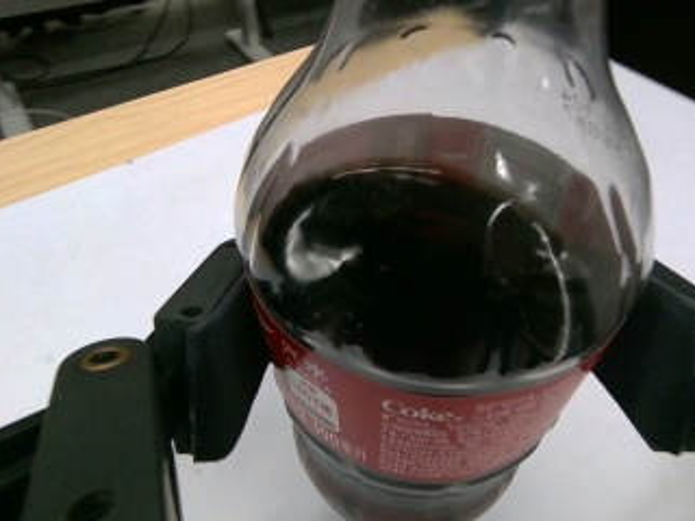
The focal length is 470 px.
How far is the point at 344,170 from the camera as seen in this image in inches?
2.63

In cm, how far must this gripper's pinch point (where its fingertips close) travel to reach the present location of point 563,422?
13.1

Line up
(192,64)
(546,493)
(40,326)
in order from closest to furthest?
(546,493) < (40,326) < (192,64)

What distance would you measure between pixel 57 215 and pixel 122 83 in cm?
137.8

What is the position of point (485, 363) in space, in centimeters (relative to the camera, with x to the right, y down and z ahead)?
(1.8, 1.4, 6.1)

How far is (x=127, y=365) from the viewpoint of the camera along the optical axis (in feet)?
0.23

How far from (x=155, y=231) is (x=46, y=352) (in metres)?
0.08

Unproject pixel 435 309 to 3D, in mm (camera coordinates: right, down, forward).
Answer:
(12, 7, 62)

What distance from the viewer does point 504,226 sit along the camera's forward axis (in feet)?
0.20

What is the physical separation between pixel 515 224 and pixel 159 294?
208 mm

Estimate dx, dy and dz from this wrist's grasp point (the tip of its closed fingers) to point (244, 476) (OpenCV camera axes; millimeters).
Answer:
(-58, 80, 72)

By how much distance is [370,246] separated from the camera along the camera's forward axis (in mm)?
65

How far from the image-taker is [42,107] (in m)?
1.36

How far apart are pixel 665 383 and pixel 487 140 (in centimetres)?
5.4

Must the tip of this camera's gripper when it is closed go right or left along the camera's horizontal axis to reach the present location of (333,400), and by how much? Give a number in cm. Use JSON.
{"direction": "left", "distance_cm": 2.2}

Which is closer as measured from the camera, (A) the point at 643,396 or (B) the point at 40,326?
(A) the point at 643,396

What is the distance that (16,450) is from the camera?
0.223ft

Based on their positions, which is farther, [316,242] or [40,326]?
[40,326]

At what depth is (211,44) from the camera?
1.61 metres

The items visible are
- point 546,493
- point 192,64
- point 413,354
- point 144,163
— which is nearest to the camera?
point 413,354

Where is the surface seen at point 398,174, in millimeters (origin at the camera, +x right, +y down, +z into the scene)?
(7, -12, 65)

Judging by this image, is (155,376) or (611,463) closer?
(155,376)

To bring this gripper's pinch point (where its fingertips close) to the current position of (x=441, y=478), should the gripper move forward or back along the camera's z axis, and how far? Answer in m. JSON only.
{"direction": "back", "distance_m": 0.030}

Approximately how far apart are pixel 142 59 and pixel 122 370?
5.626 feet

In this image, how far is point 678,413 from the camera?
74 mm

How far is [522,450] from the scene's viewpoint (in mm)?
81

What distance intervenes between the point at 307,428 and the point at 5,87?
154.5 centimetres
